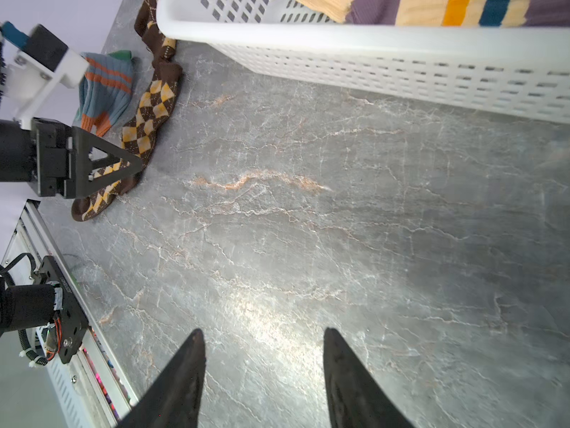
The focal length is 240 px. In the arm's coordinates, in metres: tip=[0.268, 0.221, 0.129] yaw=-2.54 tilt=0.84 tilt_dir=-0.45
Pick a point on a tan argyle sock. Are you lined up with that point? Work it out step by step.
Tan argyle sock: at (157, 103)
Spot straight below the gripper: (333, 308)
Error right in the picture ≈ -0.237 m
Error up in the picture ≈ 0.251 m
Picture right, in the arm's axes = (cos(yaw), sin(yaw)) = (cos(-2.54), sin(-2.54)) = (-0.824, -0.566)
Picture up, in the arm's axes = (-sin(yaw), cos(yaw)) = (0.566, -0.824)
Move = error right · picture right + error up · picture up = -0.237 · (-0.824, -0.566) + 0.251 · (0.566, -0.824) = (0.337, -0.073) m
Target = tip + move = (0.268, 0.221) + (0.337, -0.073) = (0.605, 0.148) m
Length of the move = √(0.337² + (-0.073)²) = 0.345 m
Lined up (within 0.02 m)? 0.345 ≥ 0.02, so no
